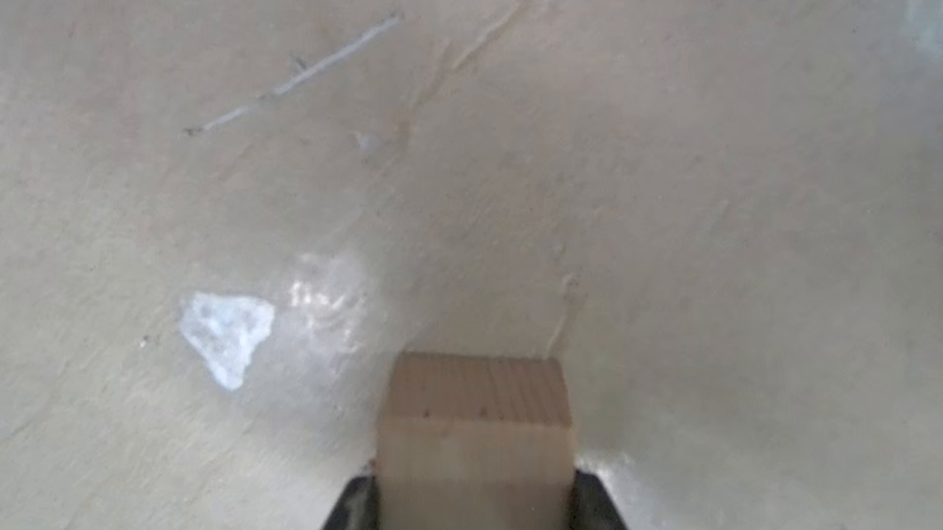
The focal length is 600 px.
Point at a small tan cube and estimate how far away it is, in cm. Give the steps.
Pixel: (473, 427)
Endpoints: (376, 474), (572, 484)
Size in pixels = √((572 - 376)² + (484 - 474)²) = 196 px
True size ≈ 2.9 cm
Distance = focal length × true size / size in pixels = 600 × 2.9 / 196 = 8.9 cm
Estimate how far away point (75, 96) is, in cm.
10.1
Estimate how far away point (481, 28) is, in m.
0.10
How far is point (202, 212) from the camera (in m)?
0.10
